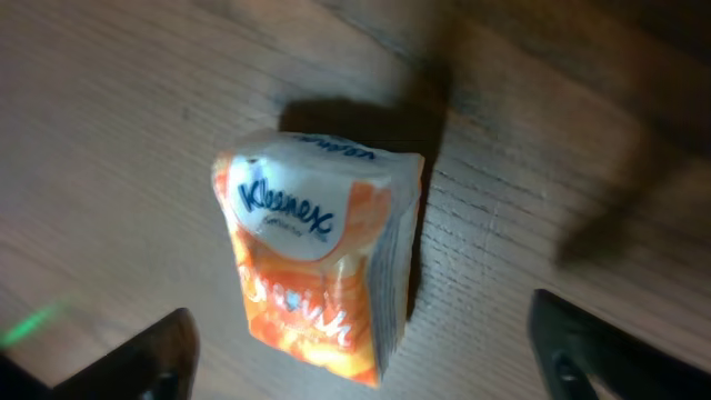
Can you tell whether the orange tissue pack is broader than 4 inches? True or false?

False

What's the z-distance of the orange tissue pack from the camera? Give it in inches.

3.6 inches

